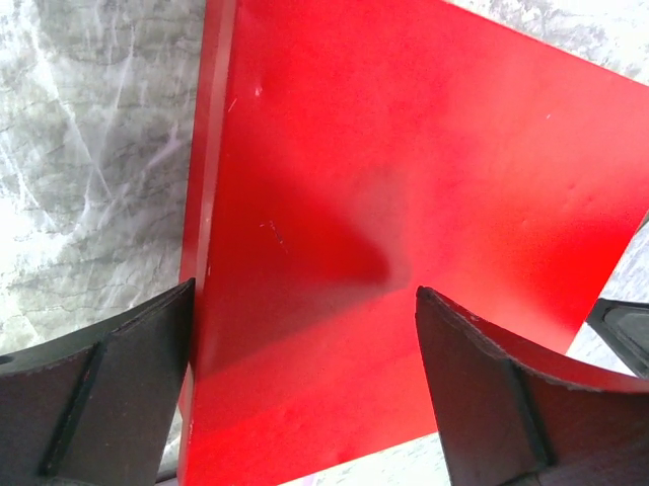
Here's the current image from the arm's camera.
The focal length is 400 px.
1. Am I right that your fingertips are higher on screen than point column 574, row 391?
Yes.
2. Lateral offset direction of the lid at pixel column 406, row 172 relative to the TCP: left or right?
Right, that's it.
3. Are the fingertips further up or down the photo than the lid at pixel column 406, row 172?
In the photo, the fingertips appear further down.
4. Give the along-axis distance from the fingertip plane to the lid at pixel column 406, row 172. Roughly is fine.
The lid at pixel column 406, row 172: 25 millimetres.
